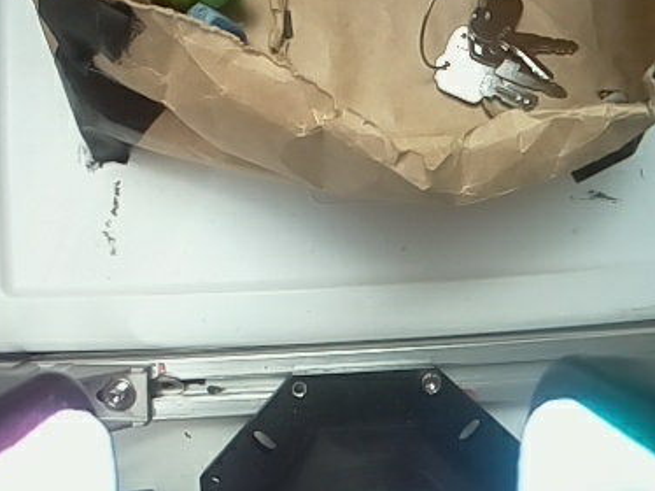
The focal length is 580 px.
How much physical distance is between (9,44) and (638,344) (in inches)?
13.48

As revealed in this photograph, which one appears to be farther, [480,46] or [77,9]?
[480,46]

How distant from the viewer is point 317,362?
0.277 meters

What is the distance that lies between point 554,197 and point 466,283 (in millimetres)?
59

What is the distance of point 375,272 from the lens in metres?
0.277

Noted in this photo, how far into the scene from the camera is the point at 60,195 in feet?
0.890

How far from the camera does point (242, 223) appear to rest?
0.900 ft

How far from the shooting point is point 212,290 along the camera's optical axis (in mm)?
274

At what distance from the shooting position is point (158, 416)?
0.898 feet

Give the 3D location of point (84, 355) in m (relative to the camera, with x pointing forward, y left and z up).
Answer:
(0.275, 0.117, -0.054)

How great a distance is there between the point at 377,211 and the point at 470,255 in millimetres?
49

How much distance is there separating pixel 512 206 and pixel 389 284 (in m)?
0.070

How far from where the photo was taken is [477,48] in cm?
27.6

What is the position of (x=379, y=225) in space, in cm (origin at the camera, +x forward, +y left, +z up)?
(27.7, -2.5, 0.9)

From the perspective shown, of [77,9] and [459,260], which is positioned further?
[459,260]

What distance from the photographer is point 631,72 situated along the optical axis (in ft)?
0.845

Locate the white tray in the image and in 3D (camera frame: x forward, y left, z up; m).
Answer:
(288, 270), at (0.275, 0.019, -0.012)
